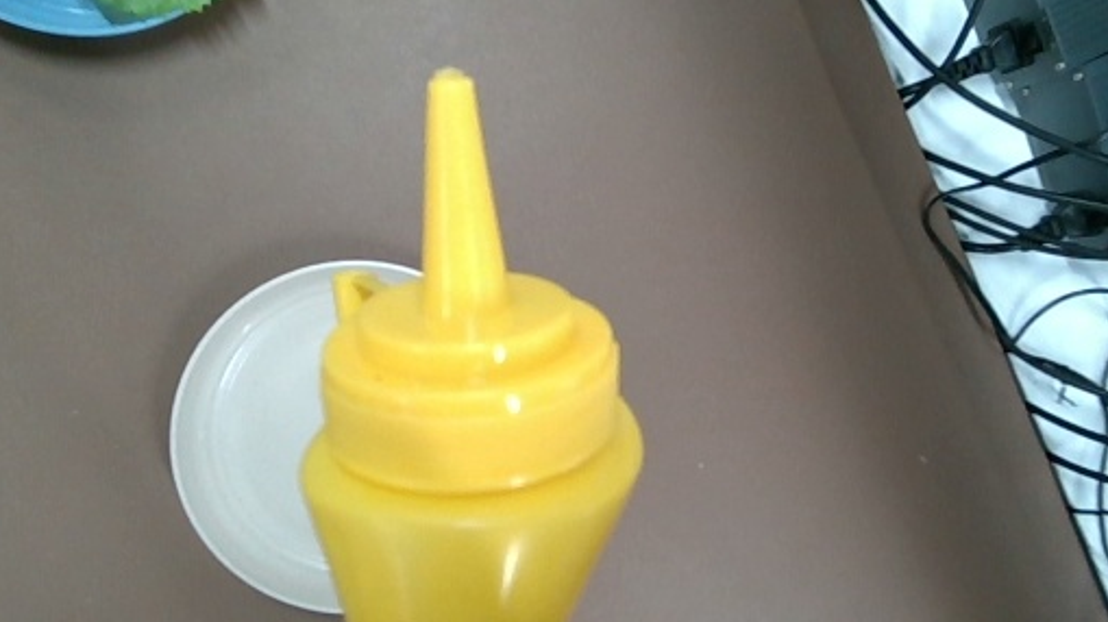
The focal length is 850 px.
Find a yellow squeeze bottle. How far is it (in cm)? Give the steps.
Location: (471, 468)
Edges: (311, 446), (624, 501)
Size in pixels = √((624 − 311)² + (501 − 446)²) = 318 px
True size ≈ 3.8 cm
Depth = focal length × true size ÷ size in pixels = 850 × 3.8 ÷ 318 = 10.2 cm
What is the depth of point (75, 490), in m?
0.463
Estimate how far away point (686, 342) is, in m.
0.523
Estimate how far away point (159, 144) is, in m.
0.459
